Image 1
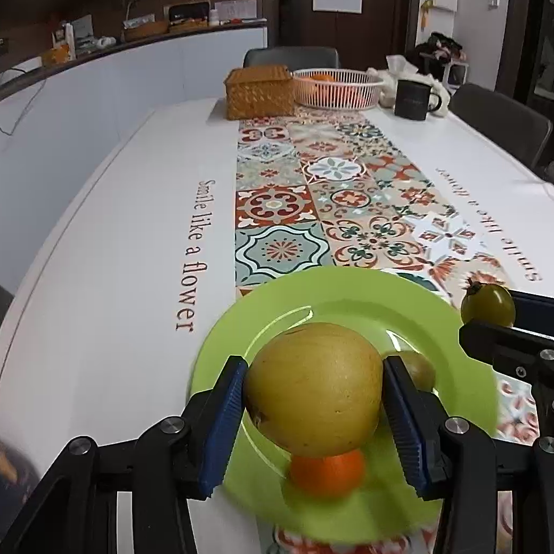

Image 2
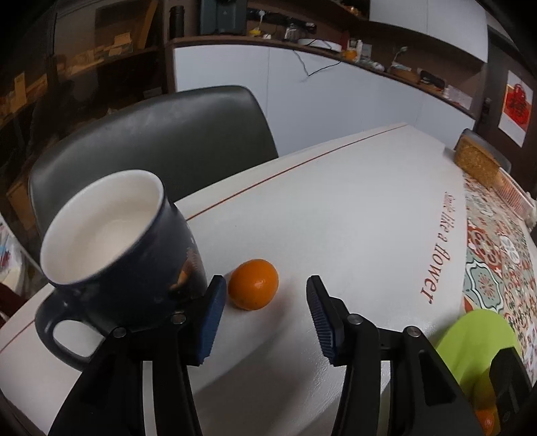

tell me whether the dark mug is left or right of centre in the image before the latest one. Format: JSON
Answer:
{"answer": "right"}
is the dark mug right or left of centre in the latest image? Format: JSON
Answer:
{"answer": "left"}
